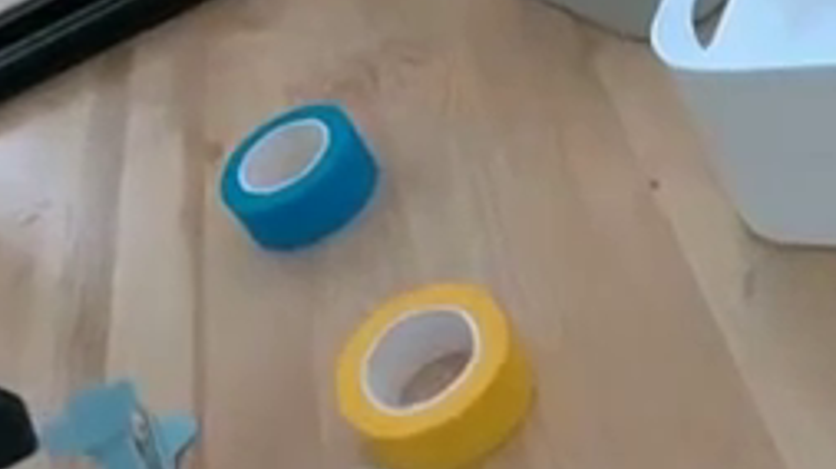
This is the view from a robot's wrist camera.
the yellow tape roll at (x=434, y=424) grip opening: 5.8 cm
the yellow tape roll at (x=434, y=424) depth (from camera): 32.7 cm
